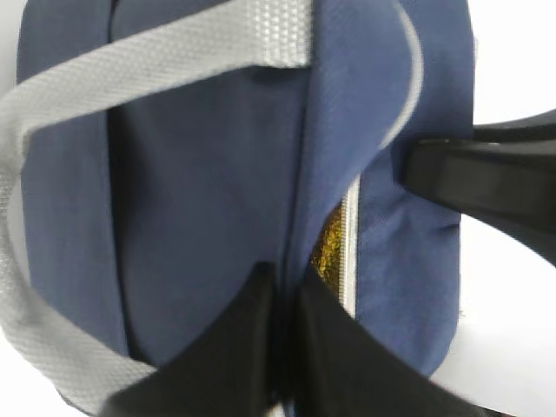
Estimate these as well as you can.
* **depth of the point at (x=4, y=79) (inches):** 10
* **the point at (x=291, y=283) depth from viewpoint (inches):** 4
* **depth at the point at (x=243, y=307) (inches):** 4
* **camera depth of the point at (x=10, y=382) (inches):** 10
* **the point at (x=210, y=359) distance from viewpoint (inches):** 3
